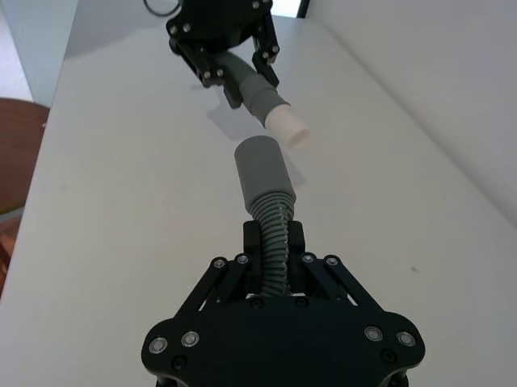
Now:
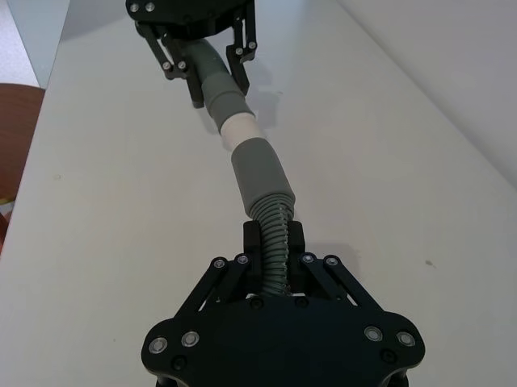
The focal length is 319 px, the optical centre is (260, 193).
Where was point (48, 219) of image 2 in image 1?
[57, 226]
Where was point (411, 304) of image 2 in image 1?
[406, 308]
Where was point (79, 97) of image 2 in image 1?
[85, 110]
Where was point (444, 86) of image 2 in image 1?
[428, 110]
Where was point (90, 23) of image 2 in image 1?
[95, 42]
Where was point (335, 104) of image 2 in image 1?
[329, 123]
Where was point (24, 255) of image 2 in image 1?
[33, 260]
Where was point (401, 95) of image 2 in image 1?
[390, 117]
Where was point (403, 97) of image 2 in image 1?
[391, 118]
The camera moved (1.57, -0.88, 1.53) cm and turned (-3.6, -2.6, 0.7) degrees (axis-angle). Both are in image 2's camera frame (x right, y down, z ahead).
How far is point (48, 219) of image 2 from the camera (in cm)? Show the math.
In image 1: (57, 226)
Lens distortion: small
Without the rotation = (57, 226) rotated by (3.6, 2.6, -0.7) degrees = (78, 208)
Disparity in x = 78 - 48 = 30 px
Pixels from centre = 78 - 260 = -182 px
Depth = (focal length * move right - pixels from centre * move ahead) / disparity = (319 * 1.57 - (-182) * 1.53) / 30 = (500.83 - (-278.46)) / 30 = 779.29 / 30 = 26.0 cm
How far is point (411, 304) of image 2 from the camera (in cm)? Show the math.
In image 1: (406, 308)
Lens distortion: small
Without the rotation = (406, 308) rotated by (3.6, 2.6, -0.7) degrees = (422, 286)
Disparity in y = 286 - 304 = -18 px
Pixels from centre = 286 - 193 = 93 px
Depth = (focal length * move down - pixels from centre * move ahead) / disparity = (319 * (-0.88) - 93 * 1.53) / (-18) = (-280.72 - 142.29) / (-18) = -423.01 / (-18) = 23.5 cm
